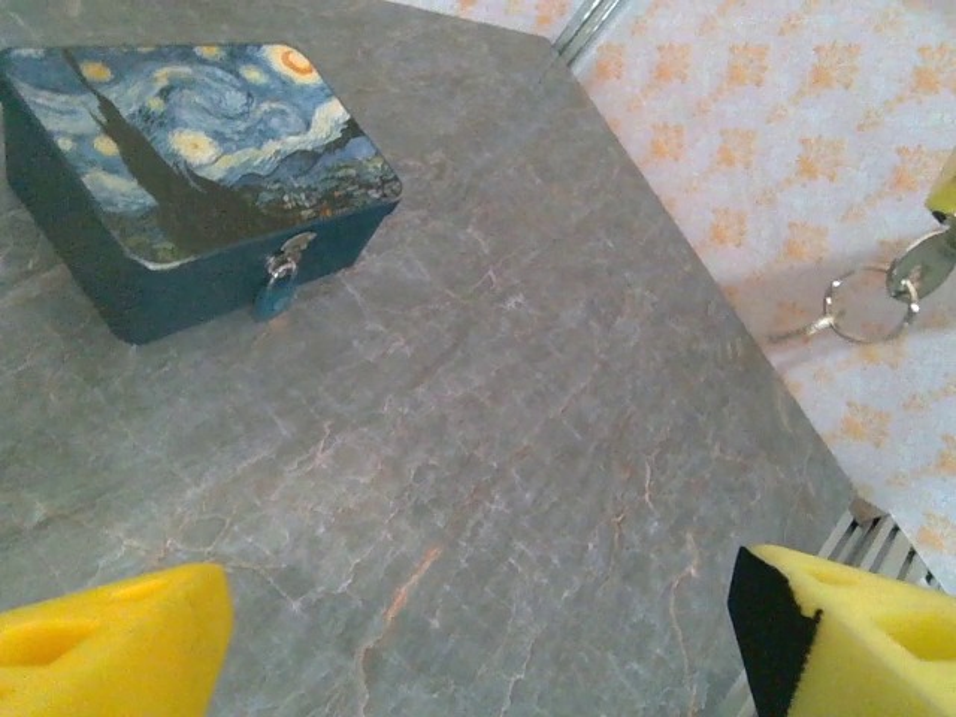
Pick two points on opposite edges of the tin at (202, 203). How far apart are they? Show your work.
Actual size ≈ 15.5 cm
Edges: (200, 45), (204, 320)
Apparent size = √((204 − 200)² + (320 − 45)²) = 275 px
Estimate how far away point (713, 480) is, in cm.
52.7
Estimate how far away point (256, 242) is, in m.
0.290
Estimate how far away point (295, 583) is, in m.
0.294
